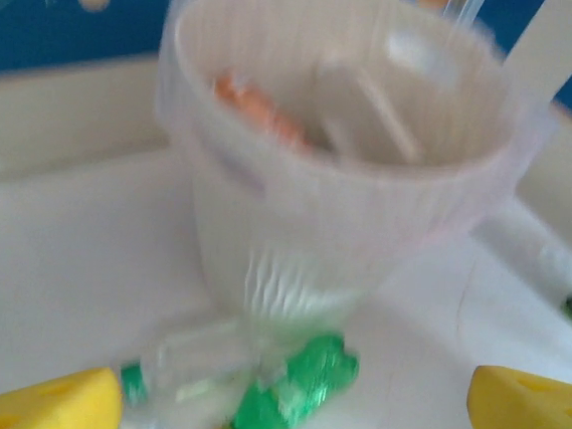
> How big is the gap between the gripper tips and the bin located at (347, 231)? No need to be exact. Reply in plain English.
The gap between the jaw tips and the bin is about 17 centimeters.
